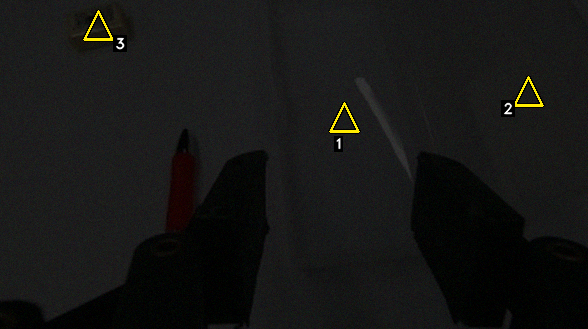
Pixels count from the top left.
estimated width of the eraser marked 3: 2.4 centimeters.
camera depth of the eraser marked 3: 22.7 centimeters.
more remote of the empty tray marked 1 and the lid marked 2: The empty tray.
